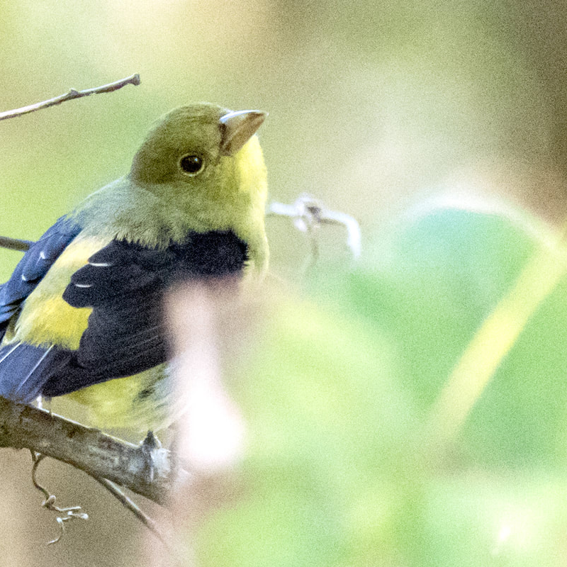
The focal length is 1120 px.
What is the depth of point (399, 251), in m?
0.36
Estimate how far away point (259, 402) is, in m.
0.36
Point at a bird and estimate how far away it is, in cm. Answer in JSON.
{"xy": [128, 273], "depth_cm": 36.9}
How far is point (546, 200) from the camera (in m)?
0.39
